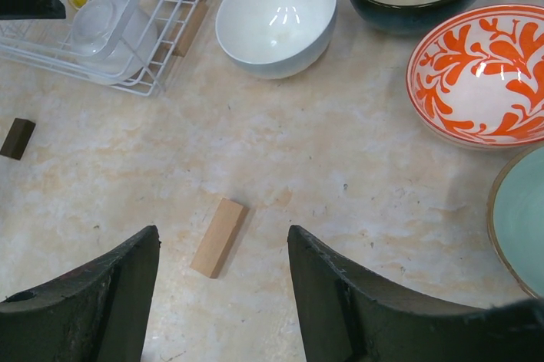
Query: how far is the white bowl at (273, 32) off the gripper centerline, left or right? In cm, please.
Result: right 5.0 cm
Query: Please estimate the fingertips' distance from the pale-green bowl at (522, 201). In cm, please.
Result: 21.3 cm
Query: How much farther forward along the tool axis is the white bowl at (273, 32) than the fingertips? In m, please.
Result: 0.283 m
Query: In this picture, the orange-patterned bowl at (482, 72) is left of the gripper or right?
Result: right
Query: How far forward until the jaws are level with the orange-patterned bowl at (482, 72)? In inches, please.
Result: 6.6 in
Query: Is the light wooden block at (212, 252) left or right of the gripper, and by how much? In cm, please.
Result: left 1.5 cm
